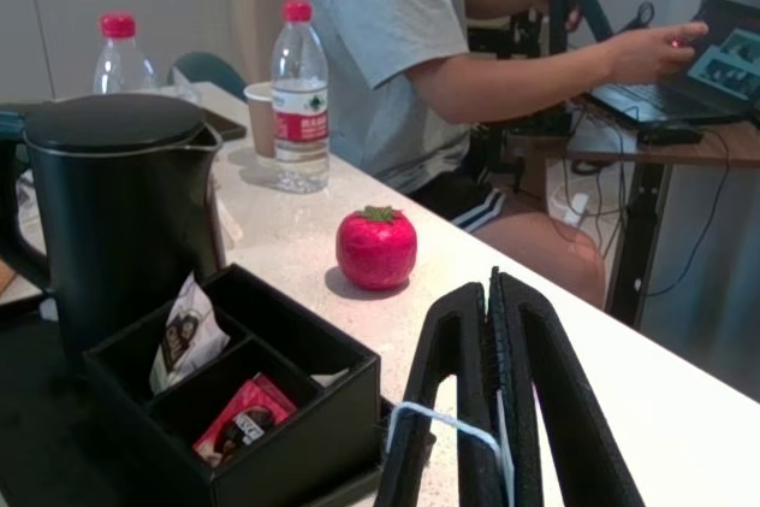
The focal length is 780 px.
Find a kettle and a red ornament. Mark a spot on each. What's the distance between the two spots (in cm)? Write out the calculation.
Kettle: at (117, 212), depth ≈ 51.3 cm
Red ornament: at (376, 248), depth ≈ 69.4 cm
Gap across the image ≈ 16.1 cm
Depth gap = 69.4 - 51.3 = 18.1 cm
Total distance = √(gap across the image² + depth gap²) = √(16.1² + 18.1²) = 24.2 cm
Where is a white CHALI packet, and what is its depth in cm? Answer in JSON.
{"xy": [189, 339], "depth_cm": 50.3}
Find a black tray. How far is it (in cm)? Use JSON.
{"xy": [13, 429], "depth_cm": 53.5}
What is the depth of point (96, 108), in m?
0.546
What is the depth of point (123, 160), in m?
0.496
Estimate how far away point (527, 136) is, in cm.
132.9
